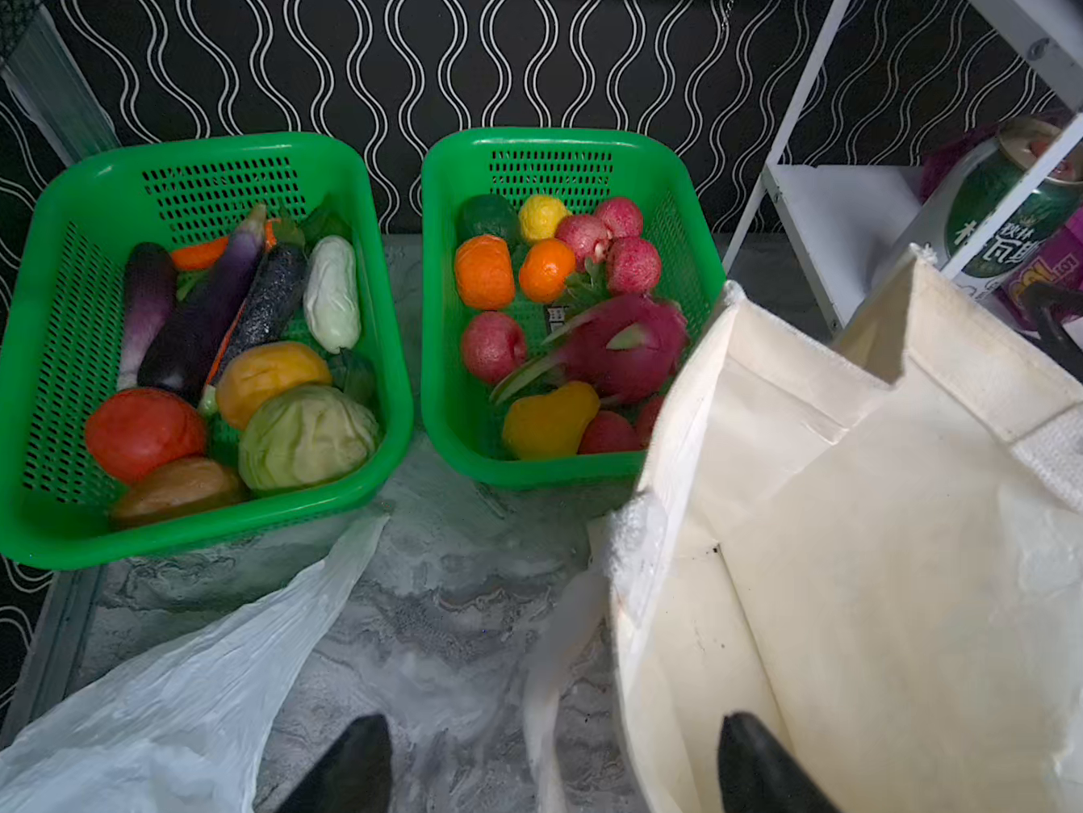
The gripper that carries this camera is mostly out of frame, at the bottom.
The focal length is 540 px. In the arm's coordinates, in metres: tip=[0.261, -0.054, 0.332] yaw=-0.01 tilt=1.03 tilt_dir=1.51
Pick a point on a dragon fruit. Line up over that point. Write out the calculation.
Dragon fruit: at (625, 336)
Going straight down, the gripper lands at: (511, 792)
Error right in the picture ≈ 0.079 m
Error up in the picture ≈ 0.299 m
Picture right, in the arm's axes = (cos(yaw), sin(yaw)) = (cos(-0.01), sin(-0.01)) = (1.000, -0.010)
Picture up, in the arm's axes = (-sin(yaw), cos(yaw)) = (0.010, 1.000)
Move = error right × picture right + error up × picture up = 0.079 × (1.000, -0.010) + 0.299 × (0.010, 1.000) = (0.082, 0.298) m
Goal = tip + move = (0.261, -0.054) + (0.082, 0.298) = (0.343, 0.244) m
Length of the move = √(0.082² + 0.298²) = 0.309 m
Lined up already (within 0.02 m)? 0.309 ≥ 0.02, so no
